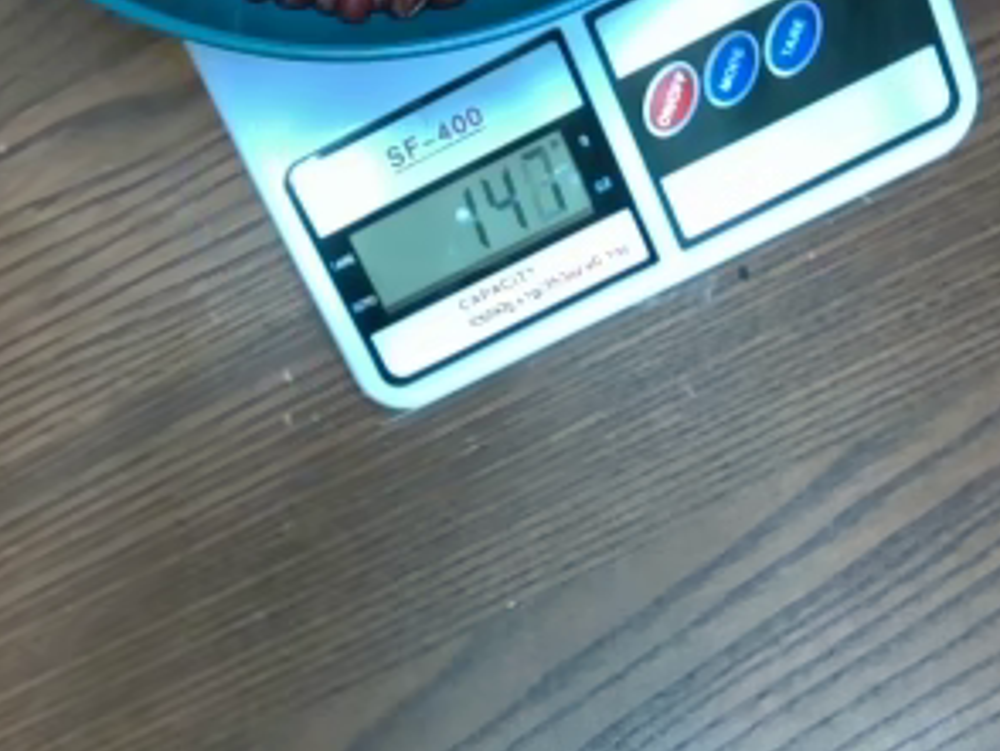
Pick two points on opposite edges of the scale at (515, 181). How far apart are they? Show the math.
True size ≈ 15.4 cm
Edges: (284, 234), (953, 13)
Size in pixels = √((953 - 284)² + (234 - 13)²) = 705 px
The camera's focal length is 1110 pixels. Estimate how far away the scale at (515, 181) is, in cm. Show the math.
Depth = focal length × true size / size in pixels = 1110 × 15.4 / 705 = 24.2 cm
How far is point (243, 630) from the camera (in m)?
0.287
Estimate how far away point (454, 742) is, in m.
0.291
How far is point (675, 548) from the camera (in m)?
0.280
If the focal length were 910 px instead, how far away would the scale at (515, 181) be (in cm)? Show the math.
Depth = focal length × true size / size in pixels = 910 × 15.4 / 705 = 19.9 cm
